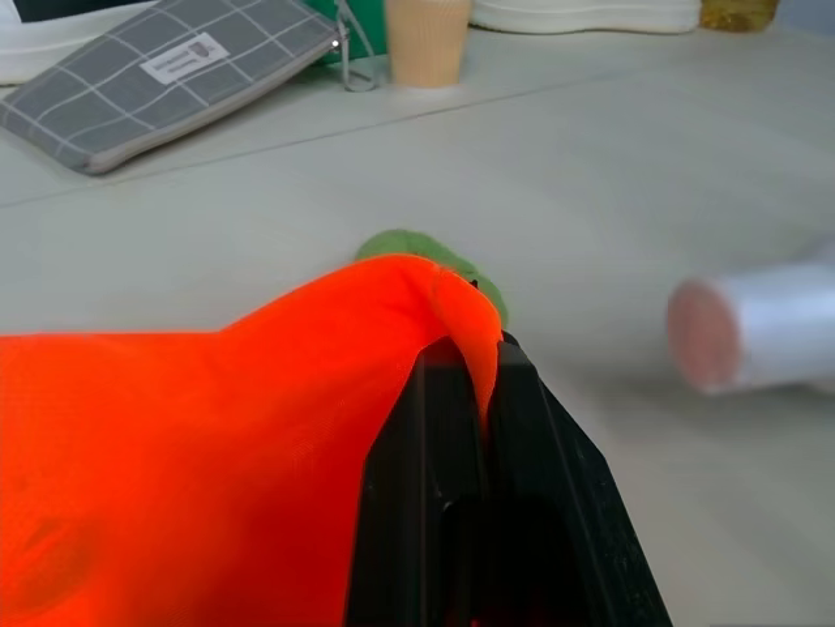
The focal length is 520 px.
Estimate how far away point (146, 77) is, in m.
0.33
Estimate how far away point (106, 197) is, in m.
0.27
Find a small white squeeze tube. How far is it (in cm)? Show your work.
Position in the image: (763, 328)
Opposite edges: (750, 271), (754, 388)
Apparent size = √((754 − 750)² + (388 − 271)²) = 117 px
Real size ≈ 2.8 cm
Depth = focal length × real size / apparent size = 520 × 2.8 / 117 = 12.4 cm
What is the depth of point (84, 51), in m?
0.34
